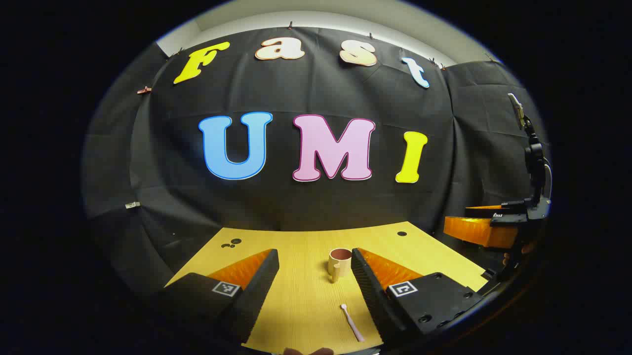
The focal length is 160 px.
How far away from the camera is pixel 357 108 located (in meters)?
0.568

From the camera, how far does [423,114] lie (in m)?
0.583

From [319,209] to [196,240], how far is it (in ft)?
2.240

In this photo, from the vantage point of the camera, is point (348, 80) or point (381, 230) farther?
point (381, 230)

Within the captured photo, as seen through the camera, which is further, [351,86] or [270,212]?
[270,212]

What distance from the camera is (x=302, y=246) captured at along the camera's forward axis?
620 mm

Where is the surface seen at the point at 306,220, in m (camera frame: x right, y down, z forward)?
(-0.042, 0.209, 0.722)

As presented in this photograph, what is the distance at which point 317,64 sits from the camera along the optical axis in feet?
1.599

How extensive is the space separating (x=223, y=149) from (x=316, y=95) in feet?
1.437

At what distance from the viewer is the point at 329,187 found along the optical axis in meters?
0.678

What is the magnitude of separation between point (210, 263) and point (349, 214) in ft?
2.182

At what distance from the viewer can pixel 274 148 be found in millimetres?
590

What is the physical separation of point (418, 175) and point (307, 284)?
0.744 m

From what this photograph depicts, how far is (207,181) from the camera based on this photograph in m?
0.574

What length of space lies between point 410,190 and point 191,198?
42.72 inches

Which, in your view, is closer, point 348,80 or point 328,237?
point 348,80

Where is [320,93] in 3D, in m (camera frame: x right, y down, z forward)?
(0.020, -0.392, 0.533)

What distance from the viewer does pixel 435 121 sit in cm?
59.6

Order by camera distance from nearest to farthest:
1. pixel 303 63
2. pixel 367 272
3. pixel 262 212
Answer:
pixel 367 272 → pixel 303 63 → pixel 262 212

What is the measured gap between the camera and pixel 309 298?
329 mm

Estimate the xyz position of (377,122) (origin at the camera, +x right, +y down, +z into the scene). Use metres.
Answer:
(0.269, -0.287, 0.596)

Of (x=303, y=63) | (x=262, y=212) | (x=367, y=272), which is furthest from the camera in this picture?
(x=262, y=212)

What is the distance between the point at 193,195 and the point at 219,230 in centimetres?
25.0
